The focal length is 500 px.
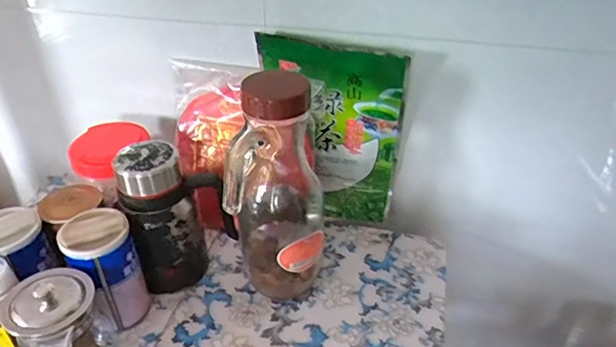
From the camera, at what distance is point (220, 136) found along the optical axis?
0.623 metres

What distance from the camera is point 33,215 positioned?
505 millimetres

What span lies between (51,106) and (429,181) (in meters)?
0.539

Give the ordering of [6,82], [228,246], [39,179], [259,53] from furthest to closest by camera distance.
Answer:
1. [39,179]
2. [6,82]
3. [228,246]
4. [259,53]

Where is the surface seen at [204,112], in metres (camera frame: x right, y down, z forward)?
(-0.130, -0.076, 0.629)

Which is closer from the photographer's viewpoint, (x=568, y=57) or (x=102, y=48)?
(x=568, y=57)

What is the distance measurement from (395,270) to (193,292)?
24.1 centimetres

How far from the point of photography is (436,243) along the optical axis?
2.102ft

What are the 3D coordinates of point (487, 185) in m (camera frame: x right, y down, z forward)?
(0.228, 0.016, 0.634)

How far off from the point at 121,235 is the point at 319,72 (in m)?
0.277

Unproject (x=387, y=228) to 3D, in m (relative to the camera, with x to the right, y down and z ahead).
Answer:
(0.107, 0.075, 0.675)

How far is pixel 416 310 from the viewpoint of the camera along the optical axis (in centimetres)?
56.0

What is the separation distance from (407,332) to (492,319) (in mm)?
294

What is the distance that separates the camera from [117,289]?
50.8 cm

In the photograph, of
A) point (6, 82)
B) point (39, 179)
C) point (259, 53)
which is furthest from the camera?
point (39, 179)

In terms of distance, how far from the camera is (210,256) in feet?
2.055

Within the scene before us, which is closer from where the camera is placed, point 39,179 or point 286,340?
point 286,340

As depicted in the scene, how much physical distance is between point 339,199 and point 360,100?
0.489 feet

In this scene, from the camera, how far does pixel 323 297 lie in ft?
1.888

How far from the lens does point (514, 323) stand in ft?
2.500

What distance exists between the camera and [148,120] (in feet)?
2.268

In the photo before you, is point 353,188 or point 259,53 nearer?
point 259,53

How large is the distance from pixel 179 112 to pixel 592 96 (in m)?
0.517
